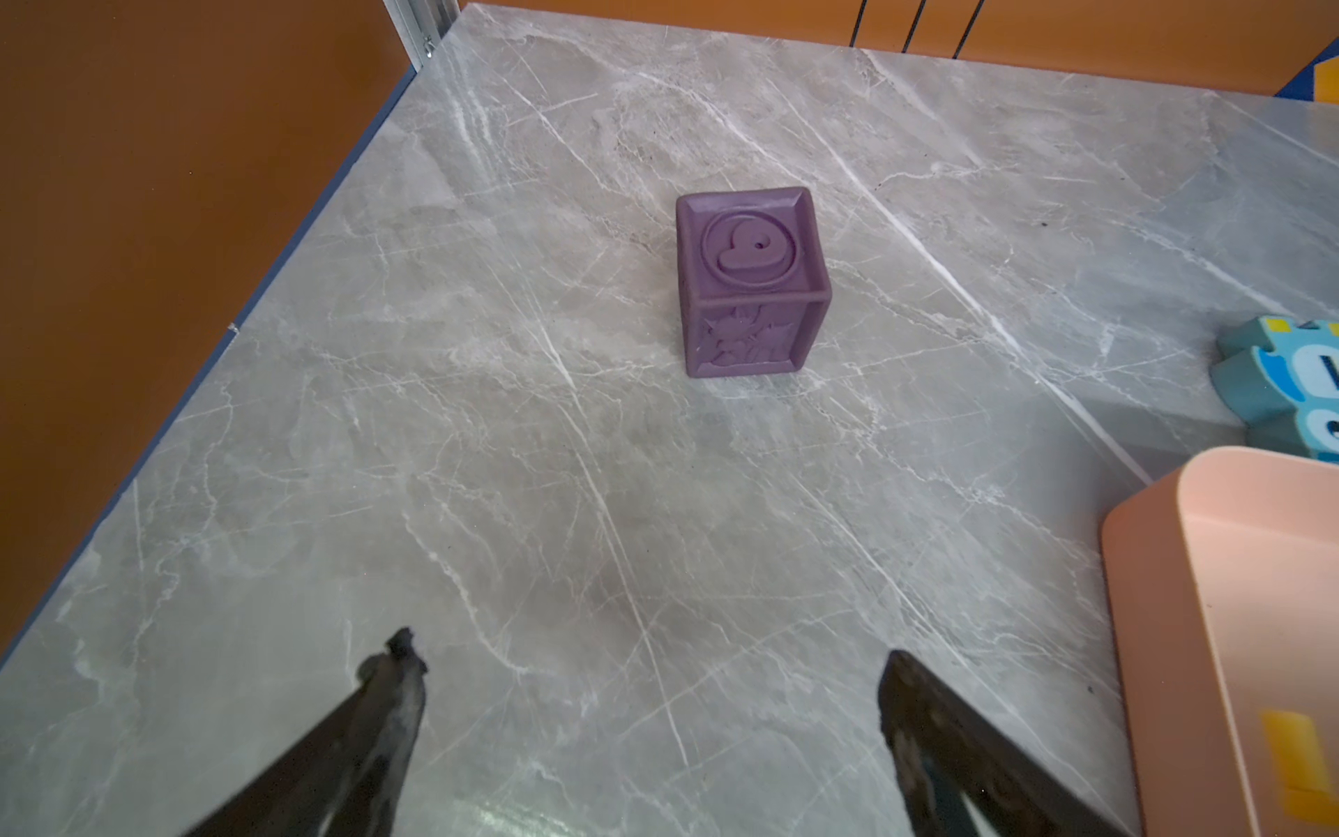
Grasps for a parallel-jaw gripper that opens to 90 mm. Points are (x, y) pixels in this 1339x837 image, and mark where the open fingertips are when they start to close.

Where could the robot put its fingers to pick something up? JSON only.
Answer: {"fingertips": [[644, 287], [841, 306]]}

